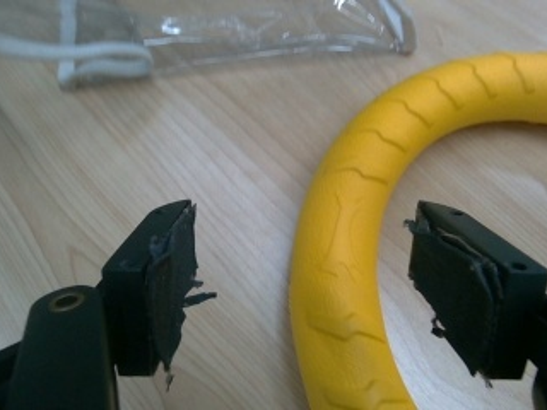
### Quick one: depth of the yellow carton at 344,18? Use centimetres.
I can't find the yellow carton in this picture.

### Point to the pouch.
192,33

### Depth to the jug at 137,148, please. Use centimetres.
There isn't a jug in this view.

